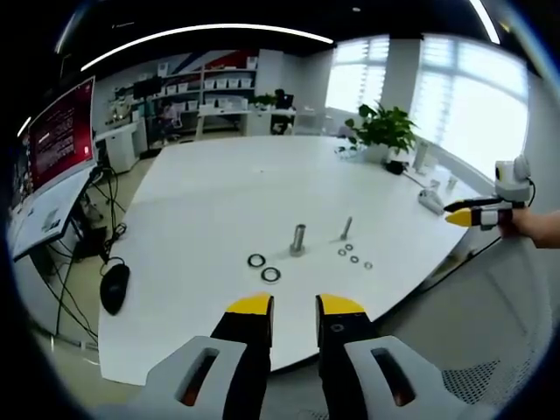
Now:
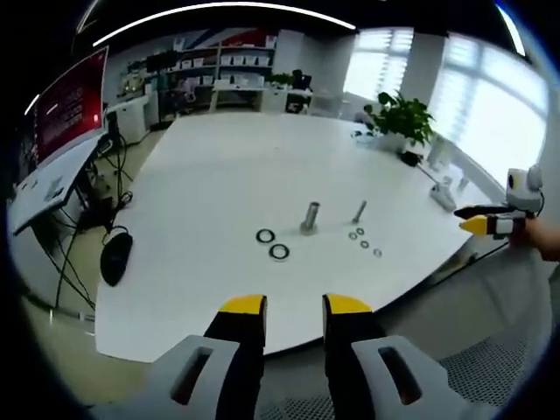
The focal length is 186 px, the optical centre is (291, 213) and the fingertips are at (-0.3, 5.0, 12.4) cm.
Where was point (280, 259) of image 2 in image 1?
[272, 281]
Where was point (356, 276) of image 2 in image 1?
[348, 291]
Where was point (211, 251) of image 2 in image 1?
[205, 278]
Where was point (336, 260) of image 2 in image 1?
[327, 277]
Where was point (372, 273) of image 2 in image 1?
[364, 286]
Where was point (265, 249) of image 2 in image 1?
[257, 273]
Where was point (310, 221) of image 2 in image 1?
[298, 243]
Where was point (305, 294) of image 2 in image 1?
[298, 313]
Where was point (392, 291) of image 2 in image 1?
[387, 302]
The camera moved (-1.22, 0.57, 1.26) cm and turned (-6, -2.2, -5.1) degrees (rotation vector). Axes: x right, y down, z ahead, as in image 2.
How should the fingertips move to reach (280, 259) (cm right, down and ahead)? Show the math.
Match in image 1: (272, 281)
Lens distortion: small
Without the rotation = (272, 281) rotated by (6, 2.2, 5.1) degrees = (275, 258)
Disparity in x = 275 − 280 = -5 px, too small to triangulate
Depth ≈ 30.7 cm
Right of the camera = (x − centre x) × depth ÷ focal length = (280 − 291) × 30.7 ÷ 186 = -1.8 cm
Down from the camera = (y − centre y) × depth ÷ focal length = (259 − 213) × 30.7 ÷ 186 = 7.6 cm
From the fingertips = (right, down, depth) − fingertips = (-1.8, 7.6, 30.7) − (-0.3, 5.0, 12.4) = (-1.5, 2.6, 18.3) cm
Is that point where the fingertips would close? no
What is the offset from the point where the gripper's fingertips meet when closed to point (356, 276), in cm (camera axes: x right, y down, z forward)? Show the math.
Match in image 1: (348, 291)
Lens distortion: small
Without the rotation = (348, 291) rotated by (6, 2.2, 5.1) degrees = (347, 275)
Disparity in x = 347 − 356 = -9 px, too small to triangulate
Depth ≈ 30.0 cm
Right of the camera ≈ 11.4 cm
Down from the camera ≈ 11.1 cm
From the fingertips = (right, down, depth) − fingertips = (11.4, 11.1, 30.0) − (-0.3, 5.0, 12.4) = (11.7, 6.1, 17.6) cm
Is that point where the fingertips would close? no
